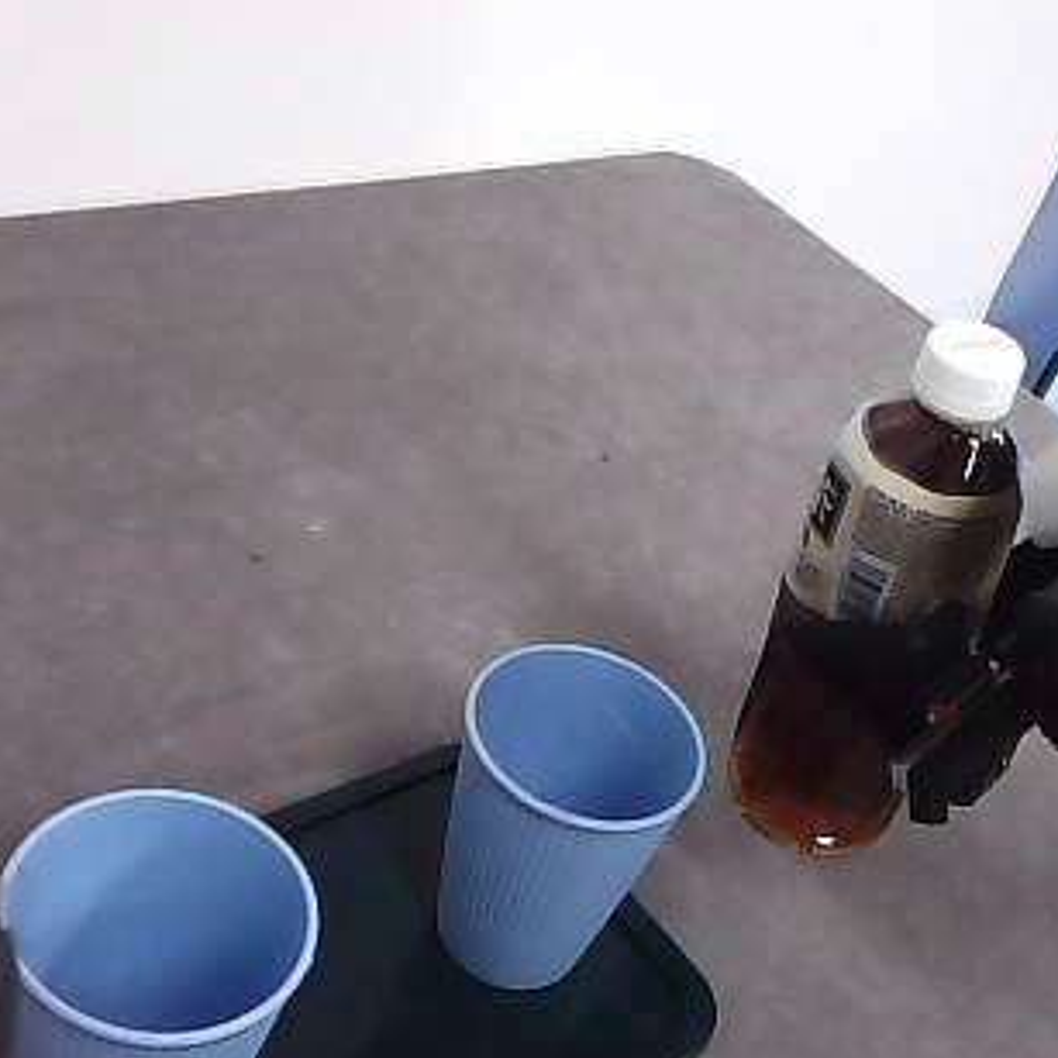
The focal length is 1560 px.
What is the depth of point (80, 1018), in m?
0.391
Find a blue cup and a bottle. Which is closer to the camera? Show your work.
Blue cup: at (156, 908), depth ≈ 46.3 cm
Bottle: at (894, 573), depth ≈ 52.5 cm
Comparison: 46.3 < 52.5
Closer: blue cup
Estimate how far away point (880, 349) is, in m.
1.074
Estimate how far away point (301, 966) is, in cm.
41.7
